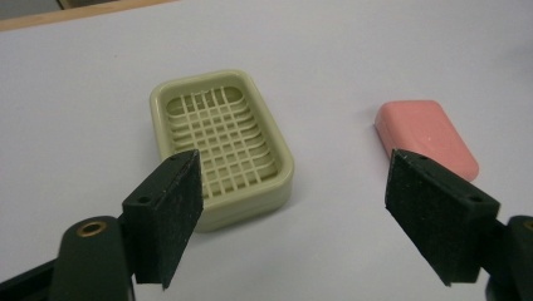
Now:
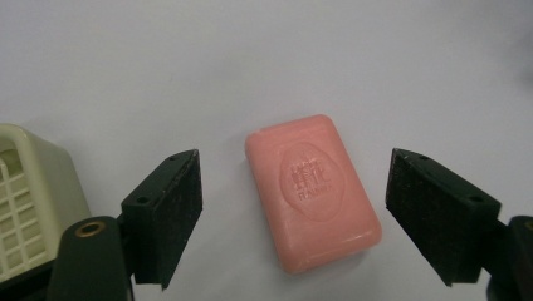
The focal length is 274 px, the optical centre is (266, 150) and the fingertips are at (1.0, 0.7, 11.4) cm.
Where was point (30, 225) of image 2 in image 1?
[258, 146]
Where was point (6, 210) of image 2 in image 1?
[231, 125]
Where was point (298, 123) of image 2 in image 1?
[419, 102]
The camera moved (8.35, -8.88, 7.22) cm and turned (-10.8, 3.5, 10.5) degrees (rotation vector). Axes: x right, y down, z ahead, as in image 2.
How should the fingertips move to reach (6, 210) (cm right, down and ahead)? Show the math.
Same point in image 1: (231, 125)
Lens distortion: small
Corrected for the turn = (231, 125) rotated by (10.8, -3.5, -10.5) degrees = (203, 80)
Shift in x = 203 - 6 = 197 px
Pixels from centre = 203 - 266 = -63 px
Depth = (focal length * move right - pixels from centre * move ahead) / shift = (274 * 8.35 - (-63) * 7.22) / 197 = (2287.9 - (-454.86)) / 197 = 2742.76 / 197 = 13.9 cm
Right of the camera = (x - centre x) * depth / focal length = (6 - 266) * 13.9 / 274 = -13.2 cm
Down from the camera = (y - centre y) * depth / focal length = (210 - 150) * 13.9 / 274 = 3.0 cm
From the fingertips = (right, down, depth) - fingertips = (-13.2, 3.0, 13.9) - (1.0, 0.7, 11.4) = (-14.2, 2.3, 2.5) cm
Between the fingers? no
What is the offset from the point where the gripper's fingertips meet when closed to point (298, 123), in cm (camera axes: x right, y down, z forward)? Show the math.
Same point in image 1: (419, 102)
Lens distortion: small
Corrected for the turn = (419, 102) rotated by (10.8, -3.5, -10.5) degrees = (390, 22)
Shift in y = 22 - 123 = -101 px
Pixels from centre = 22 - 150 = -128 px
Depth = (focal length * move down - pixels from centre * move ahead) / shift = (274 * (-8.88) - (-128) * 7.22) / (-101) = (-2433.12 - (-924.16)) / (-101) = -1508.96 / (-101) = 14.9 cm
Right of the camera = (x - centre x) * depth / focal length = (298 - 266) * 14.9 / 274 = 1.7 cm
Down from the camera = (y - centre y) * depth / focal length = (123 - 150) * 14.9 / 274 = -1.5 cm
From the fingertips = (right, down, depth) - fingertips = (1.7, -1.5, 14.9) - (1.0, 0.7, 11.4) = (0.7, -2.2, 3.5) cm
Between the fingers? no
